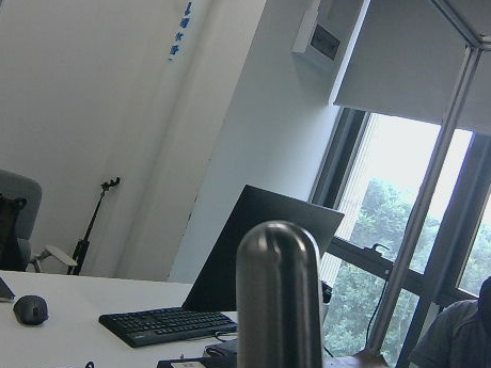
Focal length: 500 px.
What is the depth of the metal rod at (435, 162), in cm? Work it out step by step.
Actual span: about 88.5 cm
Endpoints: (372, 352), (474, 48)
Span in pixels = sqrt((474 - 372)^2 + (352 - 48)^2) = 321 px
Distance from the camera = focal length * actual span / span in pixels = 500 * 88.5 / 321 = 137.9 cm
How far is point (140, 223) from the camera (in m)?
2.719
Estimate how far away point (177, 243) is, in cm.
250.5
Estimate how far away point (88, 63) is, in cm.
271.8
